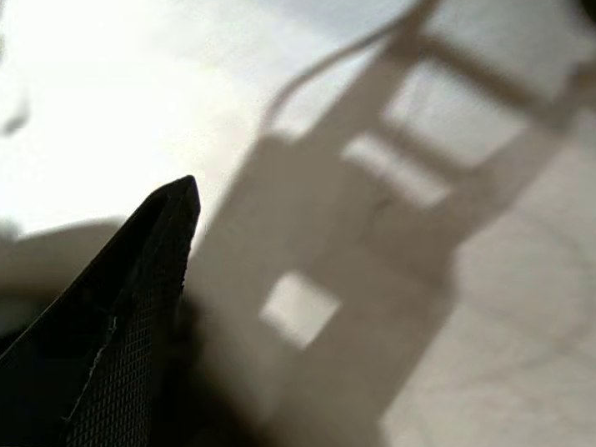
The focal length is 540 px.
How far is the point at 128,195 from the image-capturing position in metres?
0.469

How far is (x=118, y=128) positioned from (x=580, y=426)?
0.409 meters

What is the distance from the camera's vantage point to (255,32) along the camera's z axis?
14.16 inches

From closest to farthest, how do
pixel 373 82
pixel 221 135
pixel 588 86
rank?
pixel 588 86 → pixel 373 82 → pixel 221 135

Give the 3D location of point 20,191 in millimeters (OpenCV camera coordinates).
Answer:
(-256, -30, 536)

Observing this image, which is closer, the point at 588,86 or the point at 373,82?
the point at 588,86

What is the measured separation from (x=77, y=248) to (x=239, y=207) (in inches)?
7.66

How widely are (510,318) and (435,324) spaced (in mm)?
53

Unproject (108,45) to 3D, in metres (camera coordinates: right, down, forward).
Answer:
(-0.141, -0.134, 0.423)

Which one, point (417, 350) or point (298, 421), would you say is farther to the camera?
point (298, 421)

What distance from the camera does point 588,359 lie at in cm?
32.6

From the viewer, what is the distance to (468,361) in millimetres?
370

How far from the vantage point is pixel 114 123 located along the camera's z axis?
448 millimetres

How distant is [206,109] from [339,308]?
0.579 ft

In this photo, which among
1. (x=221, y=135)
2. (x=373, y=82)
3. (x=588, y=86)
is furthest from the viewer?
(x=221, y=135)

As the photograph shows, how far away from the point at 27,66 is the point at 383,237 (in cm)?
33.0

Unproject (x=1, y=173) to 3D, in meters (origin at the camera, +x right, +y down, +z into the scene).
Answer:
(-0.275, -0.048, 0.539)

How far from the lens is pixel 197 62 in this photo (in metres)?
0.390

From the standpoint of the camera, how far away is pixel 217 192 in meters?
0.423

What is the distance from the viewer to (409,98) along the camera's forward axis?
12.77 inches

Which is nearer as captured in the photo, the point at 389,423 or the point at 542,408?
the point at 542,408

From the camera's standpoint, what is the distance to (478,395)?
14.82 inches

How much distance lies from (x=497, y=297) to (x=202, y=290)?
0.804ft
